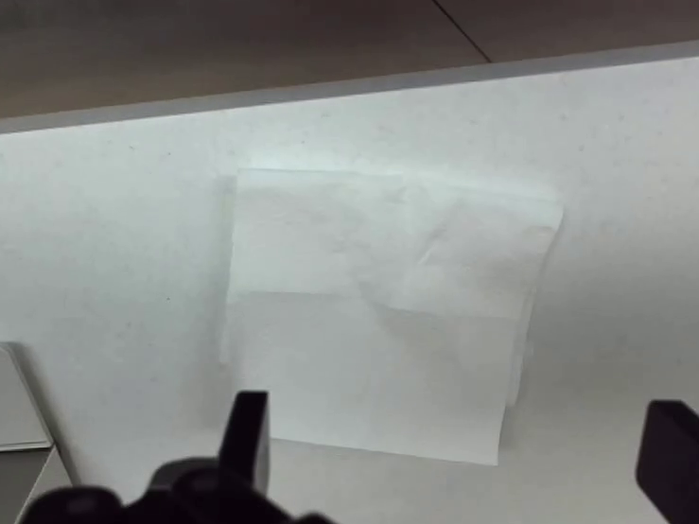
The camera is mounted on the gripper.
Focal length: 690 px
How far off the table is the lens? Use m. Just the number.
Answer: 0.448
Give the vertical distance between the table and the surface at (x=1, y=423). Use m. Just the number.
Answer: 0.019
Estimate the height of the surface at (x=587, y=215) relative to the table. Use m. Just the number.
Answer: 0.000
